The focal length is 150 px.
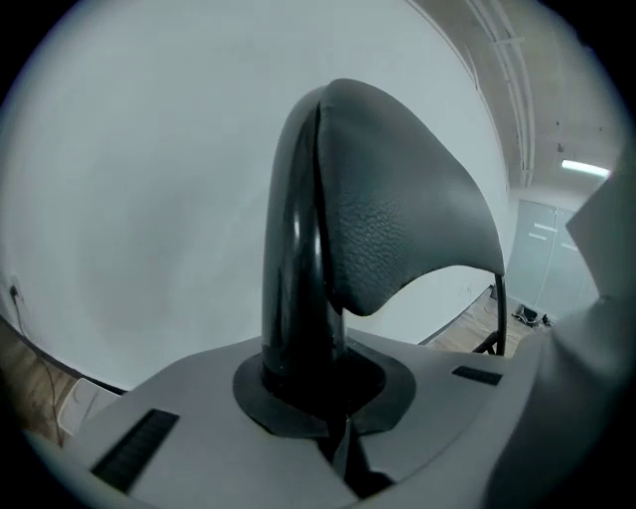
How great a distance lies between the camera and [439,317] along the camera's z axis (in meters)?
0.780

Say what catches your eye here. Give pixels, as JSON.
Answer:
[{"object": "black frame tube", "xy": [293, 268]}, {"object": "backrest", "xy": [398, 200]}]

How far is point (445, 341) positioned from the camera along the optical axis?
31.07 inches

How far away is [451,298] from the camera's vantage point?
0.762 meters

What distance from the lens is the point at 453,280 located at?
2.246 feet

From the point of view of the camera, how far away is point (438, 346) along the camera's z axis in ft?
2.495
